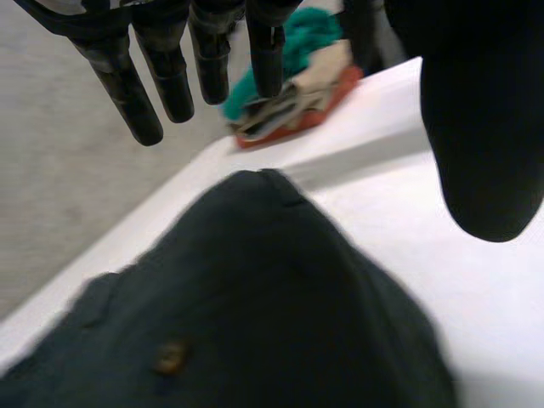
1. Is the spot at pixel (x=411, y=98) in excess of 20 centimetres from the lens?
Yes
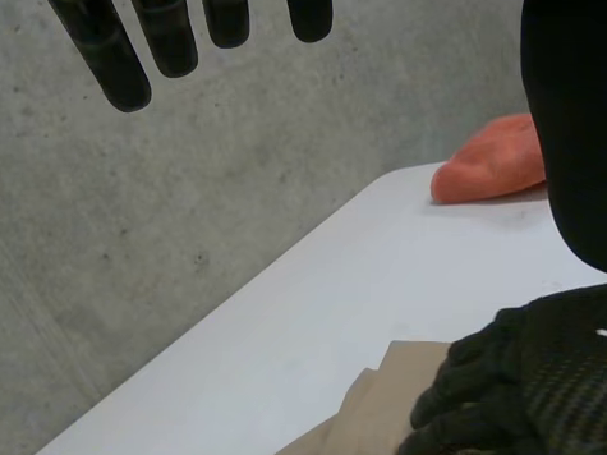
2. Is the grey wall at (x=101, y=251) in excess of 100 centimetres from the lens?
No
